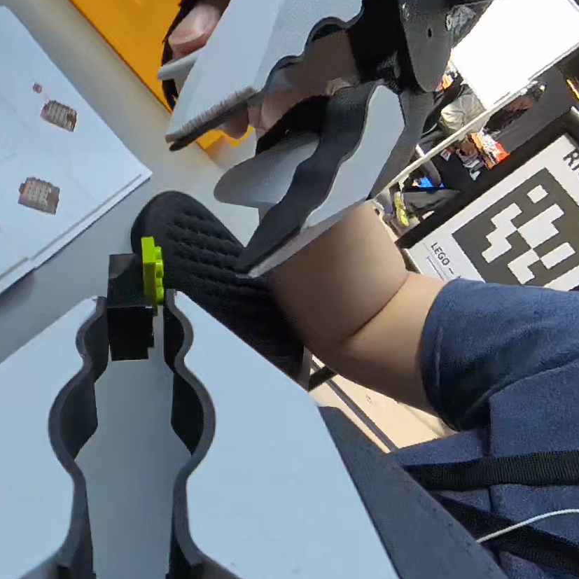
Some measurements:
The lime green plate at (152, 269) appears at a camera distance of 13.9 cm.
The depth of the spot at pixel (426, 353) is 45.1 cm.
The spot at pixel (514, 365) is at a depth of 41.5 cm.
The real-world distance between the spot at pixel (428, 486) and the lime green plate at (152, 269) is approximately 27.1 cm.
The distance from the spot at pixel (204, 217) to the black brick at (129, 318) is 35.6 cm.
Looking at the black brick at (129, 318) and the spot at pixel (13, 99), the one further back is the spot at pixel (13, 99).
The distance from the camera to the spot at pixel (204, 217) is 48.1 cm.
